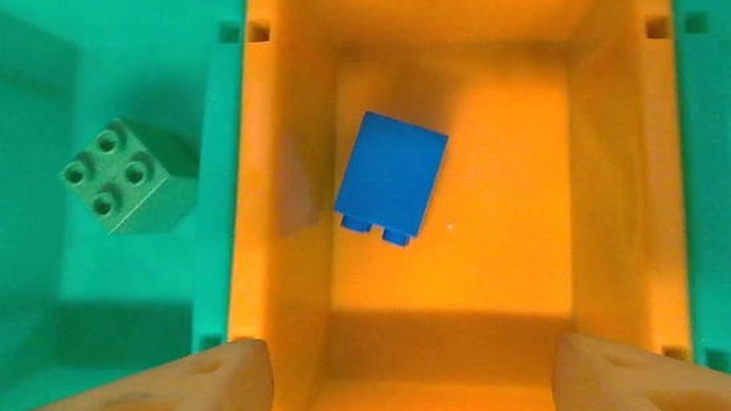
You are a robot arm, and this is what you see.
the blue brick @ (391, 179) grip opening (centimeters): 3.2
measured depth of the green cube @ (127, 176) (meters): 0.186
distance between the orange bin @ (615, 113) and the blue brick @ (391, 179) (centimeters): 7.8
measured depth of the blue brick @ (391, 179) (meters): 0.185
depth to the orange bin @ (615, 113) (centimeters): 16.1
